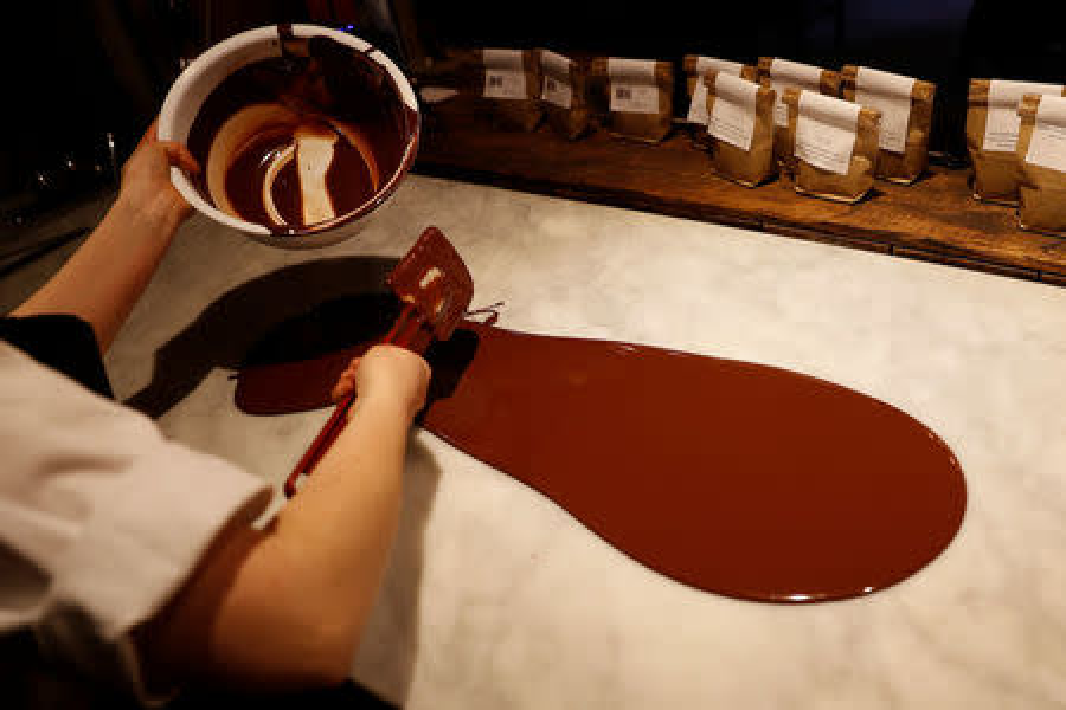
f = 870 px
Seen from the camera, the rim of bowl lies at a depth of 0.905 m.
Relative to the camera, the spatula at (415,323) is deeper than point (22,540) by 0.431 m.
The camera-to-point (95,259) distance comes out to 0.888 m.
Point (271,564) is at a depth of 0.541 m.
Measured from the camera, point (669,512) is 0.809 m away.
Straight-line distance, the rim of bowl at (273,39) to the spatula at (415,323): 0.329 m.
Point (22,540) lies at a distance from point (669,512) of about 0.525 m.
